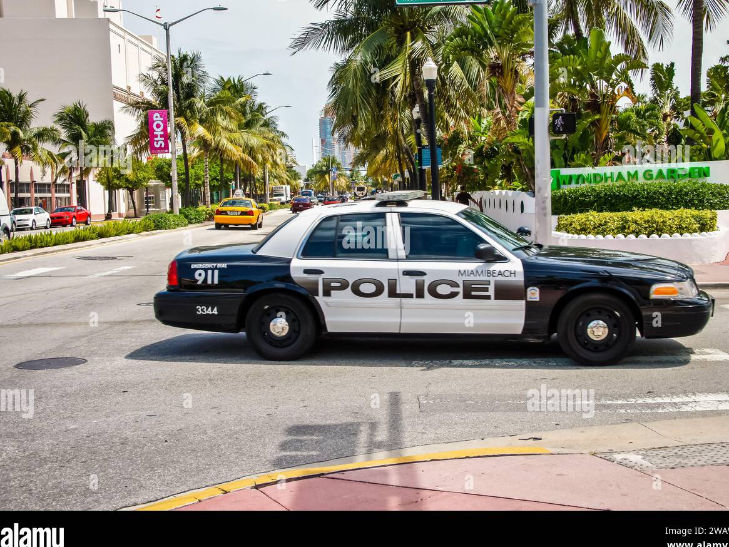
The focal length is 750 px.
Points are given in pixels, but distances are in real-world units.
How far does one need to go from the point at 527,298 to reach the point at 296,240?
250cm

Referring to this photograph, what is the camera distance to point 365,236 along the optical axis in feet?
26.0

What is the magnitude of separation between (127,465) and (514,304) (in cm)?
404

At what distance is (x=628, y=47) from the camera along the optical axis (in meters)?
24.8

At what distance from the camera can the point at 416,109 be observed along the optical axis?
95.0 ft

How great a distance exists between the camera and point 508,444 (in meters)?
5.20

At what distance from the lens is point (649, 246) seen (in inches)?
610

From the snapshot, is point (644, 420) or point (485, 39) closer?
point (644, 420)

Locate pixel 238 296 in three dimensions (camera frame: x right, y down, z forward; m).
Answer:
(-1.33, 0.25, 7.94)

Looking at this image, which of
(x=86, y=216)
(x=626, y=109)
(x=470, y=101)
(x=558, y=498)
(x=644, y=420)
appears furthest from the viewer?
(x=86, y=216)

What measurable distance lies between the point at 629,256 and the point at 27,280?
1305 centimetres

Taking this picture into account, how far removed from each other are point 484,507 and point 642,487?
3.16ft

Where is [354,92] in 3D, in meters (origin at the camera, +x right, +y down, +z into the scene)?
(-0.34, -6.23, 25.95)

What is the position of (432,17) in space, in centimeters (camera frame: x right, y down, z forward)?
(234, -886, 2592)

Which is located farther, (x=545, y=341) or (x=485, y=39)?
(x=485, y=39)

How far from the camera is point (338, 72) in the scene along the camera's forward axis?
29.5 metres

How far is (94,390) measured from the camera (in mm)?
6961

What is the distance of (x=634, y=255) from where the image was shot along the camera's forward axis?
26.4ft

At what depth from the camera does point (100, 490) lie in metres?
4.61

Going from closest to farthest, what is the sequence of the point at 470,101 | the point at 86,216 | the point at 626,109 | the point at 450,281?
the point at 450,281 < the point at 626,109 < the point at 470,101 < the point at 86,216

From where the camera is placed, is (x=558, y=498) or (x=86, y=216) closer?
(x=558, y=498)

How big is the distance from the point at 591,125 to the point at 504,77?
123 inches

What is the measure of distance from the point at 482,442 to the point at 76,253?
69.4 feet
